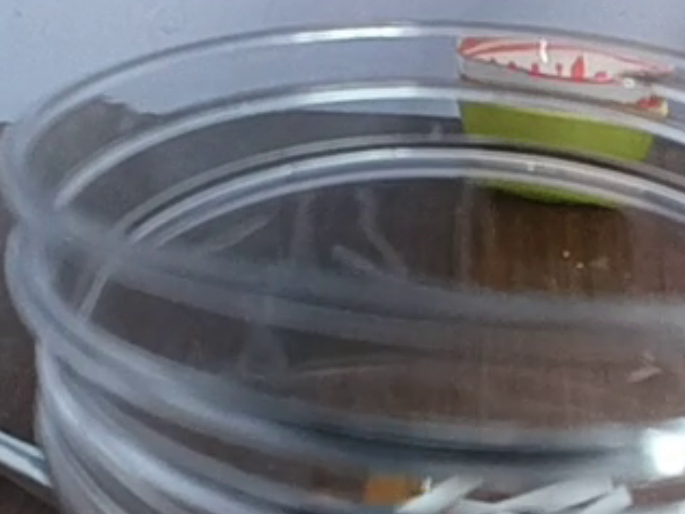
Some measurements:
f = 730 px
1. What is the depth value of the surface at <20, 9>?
59.5 cm.
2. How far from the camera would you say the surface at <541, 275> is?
28.1 cm.
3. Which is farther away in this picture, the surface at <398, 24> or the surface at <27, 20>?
The surface at <27, 20>.
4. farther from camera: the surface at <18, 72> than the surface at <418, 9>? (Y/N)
Y.
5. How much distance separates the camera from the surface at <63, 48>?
60.4 cm.
